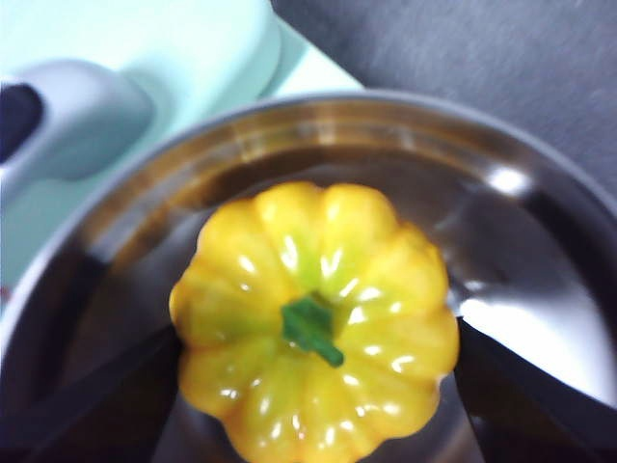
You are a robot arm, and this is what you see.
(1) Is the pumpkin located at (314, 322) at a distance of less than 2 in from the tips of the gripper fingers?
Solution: Yes
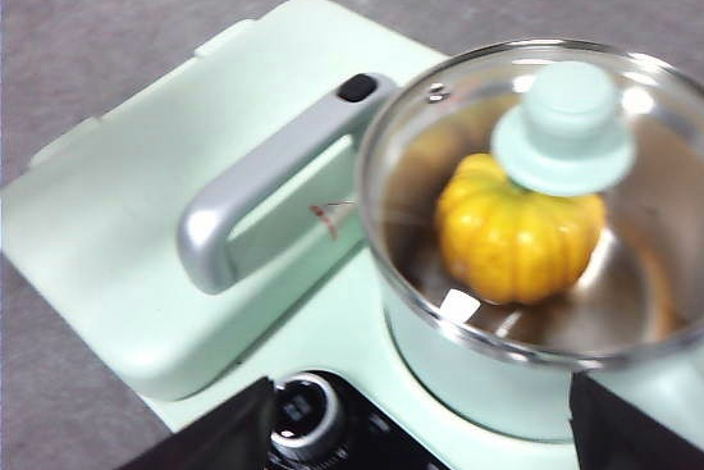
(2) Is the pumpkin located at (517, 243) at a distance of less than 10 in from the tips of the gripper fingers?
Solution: Yes
